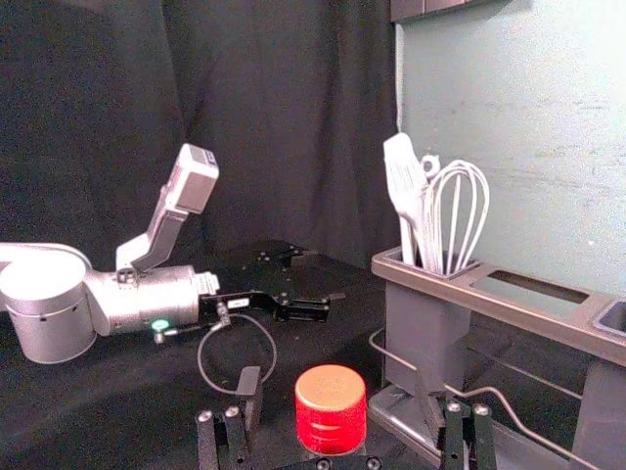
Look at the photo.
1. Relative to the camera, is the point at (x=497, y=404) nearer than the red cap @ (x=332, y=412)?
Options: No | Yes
No
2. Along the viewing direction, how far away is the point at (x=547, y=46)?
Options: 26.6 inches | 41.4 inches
26.6 inches
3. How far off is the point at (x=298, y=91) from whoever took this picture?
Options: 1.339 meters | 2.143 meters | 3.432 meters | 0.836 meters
0.836 meters
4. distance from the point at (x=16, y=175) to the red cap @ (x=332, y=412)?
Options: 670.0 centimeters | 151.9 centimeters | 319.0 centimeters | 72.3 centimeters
72.3 centimeters
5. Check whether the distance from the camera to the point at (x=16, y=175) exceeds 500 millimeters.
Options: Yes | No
Yes
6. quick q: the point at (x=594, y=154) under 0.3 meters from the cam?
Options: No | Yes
No
